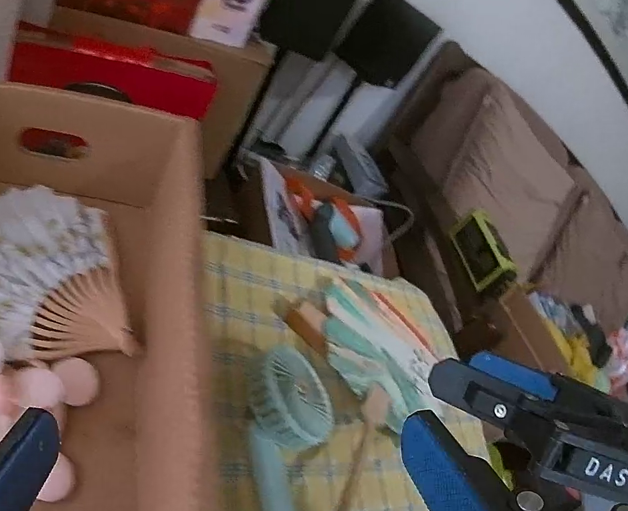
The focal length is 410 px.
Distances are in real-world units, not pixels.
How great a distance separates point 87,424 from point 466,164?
3.374 ft

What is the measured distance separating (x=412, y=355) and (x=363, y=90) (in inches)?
35.75

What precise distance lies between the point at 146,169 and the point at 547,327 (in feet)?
3.81

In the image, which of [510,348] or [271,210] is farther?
[510,348]

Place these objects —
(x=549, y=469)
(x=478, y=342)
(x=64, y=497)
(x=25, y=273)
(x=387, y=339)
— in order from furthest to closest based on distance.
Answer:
(x=478, y=342) > (x=387, y=339) > (x=25, y=273) > (x=64, y=497) > (x=549, y=469)

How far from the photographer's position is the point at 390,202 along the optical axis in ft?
3.41

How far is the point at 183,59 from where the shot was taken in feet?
1.81

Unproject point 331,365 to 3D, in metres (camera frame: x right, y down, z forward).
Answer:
(0.017, 0.097, 0.356)

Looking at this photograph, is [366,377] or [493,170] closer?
[366,377]

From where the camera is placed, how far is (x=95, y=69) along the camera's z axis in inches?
18.05

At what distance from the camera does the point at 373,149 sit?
1218 mm

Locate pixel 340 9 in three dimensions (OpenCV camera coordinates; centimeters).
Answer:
(7.2, -46.4, 68.0)

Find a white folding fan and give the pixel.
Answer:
(13, 265)

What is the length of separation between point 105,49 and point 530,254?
4.094 feet

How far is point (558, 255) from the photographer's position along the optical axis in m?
1.36

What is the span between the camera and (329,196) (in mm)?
930

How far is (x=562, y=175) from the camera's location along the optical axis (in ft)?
3.88

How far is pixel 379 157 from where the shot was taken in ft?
3.88
